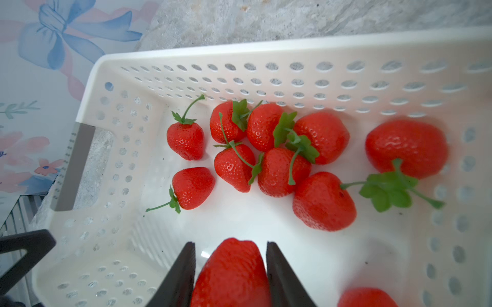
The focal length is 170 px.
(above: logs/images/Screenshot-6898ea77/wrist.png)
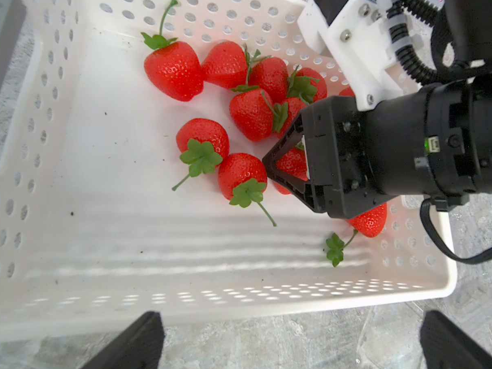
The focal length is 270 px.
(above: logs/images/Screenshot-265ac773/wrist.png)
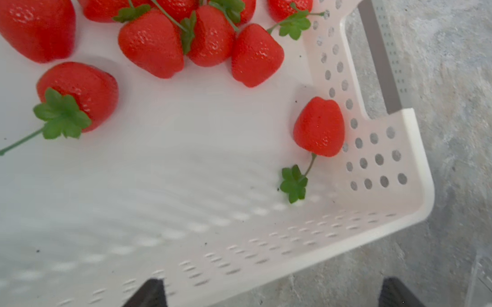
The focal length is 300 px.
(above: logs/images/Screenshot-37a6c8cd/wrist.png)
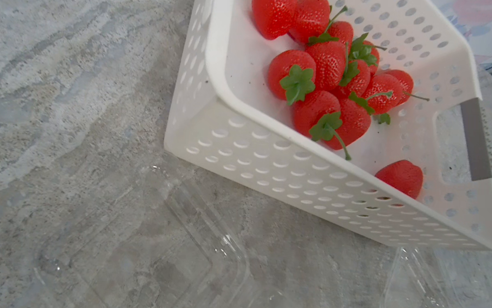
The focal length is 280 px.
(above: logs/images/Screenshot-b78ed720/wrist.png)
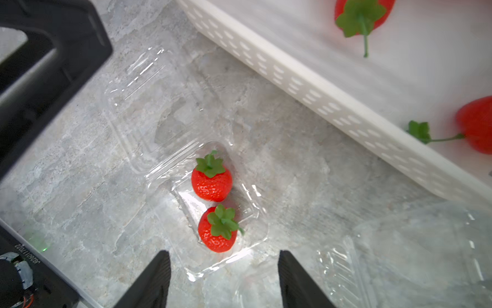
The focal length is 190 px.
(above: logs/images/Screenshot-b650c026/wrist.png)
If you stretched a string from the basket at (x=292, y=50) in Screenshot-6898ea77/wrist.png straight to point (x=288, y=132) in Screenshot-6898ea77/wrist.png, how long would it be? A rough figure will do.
57 mm

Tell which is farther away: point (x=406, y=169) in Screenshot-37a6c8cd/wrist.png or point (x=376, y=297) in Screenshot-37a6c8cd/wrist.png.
Point (x=376, y=297) in Screenshot-37a6c8cd/wrist.png

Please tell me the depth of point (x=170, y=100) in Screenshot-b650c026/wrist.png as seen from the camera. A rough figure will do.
203 mm

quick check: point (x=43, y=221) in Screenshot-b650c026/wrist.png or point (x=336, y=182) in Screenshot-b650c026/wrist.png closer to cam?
Point (x=336, y=182) in Screenshot-b650c026/wrist.png

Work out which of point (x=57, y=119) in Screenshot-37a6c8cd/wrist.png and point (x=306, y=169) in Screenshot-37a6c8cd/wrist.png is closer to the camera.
Point (x=57, y=119) in Screenshot-37a6c8cd/wrist.png

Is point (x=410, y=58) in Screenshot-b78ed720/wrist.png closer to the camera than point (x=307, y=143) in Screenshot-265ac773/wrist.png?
No

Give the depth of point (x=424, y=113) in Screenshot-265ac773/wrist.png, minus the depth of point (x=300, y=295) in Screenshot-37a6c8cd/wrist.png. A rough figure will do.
-110 mm

